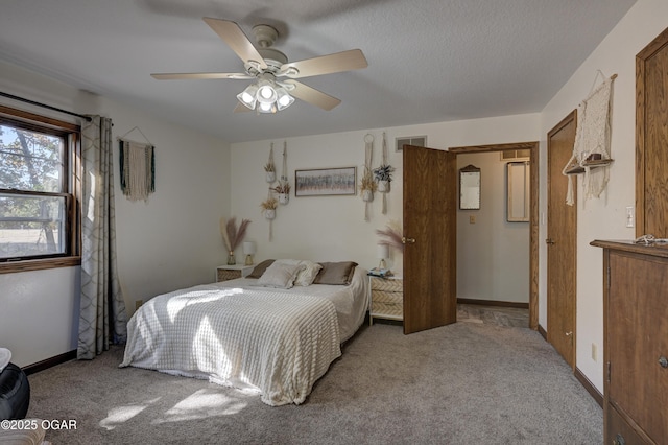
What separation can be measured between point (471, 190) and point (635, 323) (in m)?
3.86

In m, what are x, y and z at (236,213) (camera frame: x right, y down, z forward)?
(-1.50, -0.14, 4.94)

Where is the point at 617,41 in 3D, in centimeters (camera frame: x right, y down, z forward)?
(171, -109, 193)

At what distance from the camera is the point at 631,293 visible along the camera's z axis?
1147mm

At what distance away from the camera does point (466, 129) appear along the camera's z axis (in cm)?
383

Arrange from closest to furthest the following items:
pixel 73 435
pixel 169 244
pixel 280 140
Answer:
pixel 73 435 < pixel 169 244 < pixel 280 140

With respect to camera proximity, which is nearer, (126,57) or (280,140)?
(126,57)

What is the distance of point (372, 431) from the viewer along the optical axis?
1.86m

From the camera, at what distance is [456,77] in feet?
8.73

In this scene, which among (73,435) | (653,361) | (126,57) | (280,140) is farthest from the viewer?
(280,140)

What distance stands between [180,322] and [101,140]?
186 cm

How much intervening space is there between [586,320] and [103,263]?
401 cm

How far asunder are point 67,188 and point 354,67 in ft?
9.19

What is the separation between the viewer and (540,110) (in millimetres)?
3484

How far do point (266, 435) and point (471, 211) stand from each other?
407 cm

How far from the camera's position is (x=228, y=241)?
15.8ft

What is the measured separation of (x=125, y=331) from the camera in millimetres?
3137

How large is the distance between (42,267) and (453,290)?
4.05 metres

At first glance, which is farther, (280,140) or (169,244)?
(280,140)

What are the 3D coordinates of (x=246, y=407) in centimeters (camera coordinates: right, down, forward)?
(-57, 121, 210)

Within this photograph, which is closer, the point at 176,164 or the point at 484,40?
the point at 484,40

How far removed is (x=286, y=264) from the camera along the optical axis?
3.84m

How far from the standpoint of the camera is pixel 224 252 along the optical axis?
4836mm
